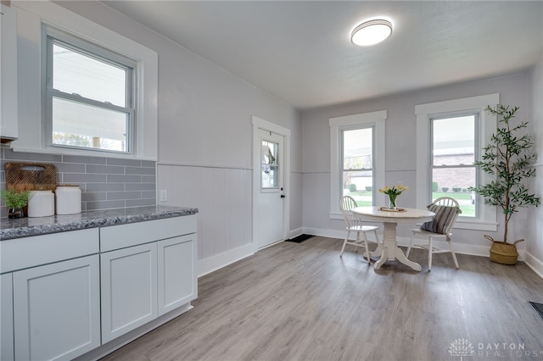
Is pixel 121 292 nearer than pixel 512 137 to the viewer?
Yes

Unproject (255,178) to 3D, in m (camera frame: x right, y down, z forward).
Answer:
(-0.25, -0.03, 3.83)

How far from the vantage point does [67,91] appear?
74.4 inches

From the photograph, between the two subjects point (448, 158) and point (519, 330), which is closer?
point (519, 330)

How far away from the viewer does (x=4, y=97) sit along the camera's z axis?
1.35 metres

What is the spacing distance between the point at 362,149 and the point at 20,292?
4735 millimetres

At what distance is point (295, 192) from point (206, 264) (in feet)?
8.54

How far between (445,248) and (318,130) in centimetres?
307

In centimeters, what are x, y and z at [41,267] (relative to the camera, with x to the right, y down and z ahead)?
(-121, 46, 125)

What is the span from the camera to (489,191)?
3344 mm

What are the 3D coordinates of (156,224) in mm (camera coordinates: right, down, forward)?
(-878, 340, 1804)

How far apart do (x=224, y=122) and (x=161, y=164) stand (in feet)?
3.70

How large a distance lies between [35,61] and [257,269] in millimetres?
2887

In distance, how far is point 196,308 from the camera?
2.13 meters

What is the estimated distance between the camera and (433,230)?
321 centimetres

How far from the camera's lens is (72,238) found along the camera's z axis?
4.49ft

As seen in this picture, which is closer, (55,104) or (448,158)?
(55,104)

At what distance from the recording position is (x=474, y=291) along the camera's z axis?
2469mm

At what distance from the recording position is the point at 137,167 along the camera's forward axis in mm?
2250

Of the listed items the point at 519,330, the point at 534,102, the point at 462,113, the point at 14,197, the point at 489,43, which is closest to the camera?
the point at 14,197

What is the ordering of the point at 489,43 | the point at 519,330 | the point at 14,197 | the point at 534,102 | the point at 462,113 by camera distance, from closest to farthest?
the point at 14,197, the point at 519,330, the point at 489,43, the point at 534,102, the point at 462,113

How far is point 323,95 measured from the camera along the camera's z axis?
4.21 m

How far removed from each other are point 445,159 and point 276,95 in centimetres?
306
